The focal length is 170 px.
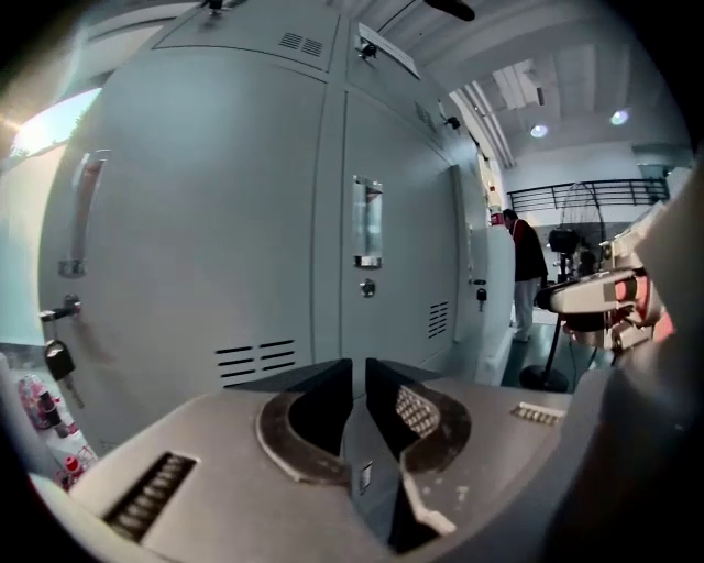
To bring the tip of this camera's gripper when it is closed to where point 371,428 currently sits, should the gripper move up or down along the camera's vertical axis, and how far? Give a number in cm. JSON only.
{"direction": "down", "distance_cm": 17.6}

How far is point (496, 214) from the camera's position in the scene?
0.586m

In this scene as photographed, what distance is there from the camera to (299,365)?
14.6 centimetres

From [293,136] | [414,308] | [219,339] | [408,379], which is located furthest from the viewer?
[414,308]

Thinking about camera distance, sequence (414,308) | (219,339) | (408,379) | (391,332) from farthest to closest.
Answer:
(414,308)
(391,332)
(219,339)
(408,379)

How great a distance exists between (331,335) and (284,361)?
0.173 feet

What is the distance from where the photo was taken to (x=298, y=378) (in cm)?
7.8

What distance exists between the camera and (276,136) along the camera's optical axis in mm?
122

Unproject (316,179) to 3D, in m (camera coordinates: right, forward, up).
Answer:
(-0.039, 0.149, 0.101)

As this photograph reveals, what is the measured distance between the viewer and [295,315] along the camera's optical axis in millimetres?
144

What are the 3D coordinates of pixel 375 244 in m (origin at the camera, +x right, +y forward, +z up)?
(0.024, 0.194, 0.042)

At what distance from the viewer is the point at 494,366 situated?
18.39 inches

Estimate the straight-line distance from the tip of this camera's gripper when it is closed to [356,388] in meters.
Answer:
0.114

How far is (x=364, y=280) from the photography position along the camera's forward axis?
0.614ft

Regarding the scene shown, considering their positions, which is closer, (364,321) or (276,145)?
(276,145)

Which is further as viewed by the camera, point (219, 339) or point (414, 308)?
point (414, 308)

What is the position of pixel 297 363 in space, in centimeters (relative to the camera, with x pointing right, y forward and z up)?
(-5.6, 14.5, -8.0)

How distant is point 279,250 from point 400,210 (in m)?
0.170

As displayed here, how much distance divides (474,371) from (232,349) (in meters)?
0.749

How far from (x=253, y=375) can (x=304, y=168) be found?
19.8 cm

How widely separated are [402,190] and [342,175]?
0.326 ft

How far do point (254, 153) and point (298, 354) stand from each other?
0.626 feet

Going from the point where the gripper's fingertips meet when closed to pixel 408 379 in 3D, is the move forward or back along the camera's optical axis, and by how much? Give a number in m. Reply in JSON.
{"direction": "back", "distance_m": 0.038}

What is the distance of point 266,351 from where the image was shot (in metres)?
0.129

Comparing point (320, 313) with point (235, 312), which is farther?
point (320, 313)

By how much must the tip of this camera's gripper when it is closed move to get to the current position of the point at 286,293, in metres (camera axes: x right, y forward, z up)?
(-0.068, 0.029, 0.042)

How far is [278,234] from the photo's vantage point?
133 millimetres
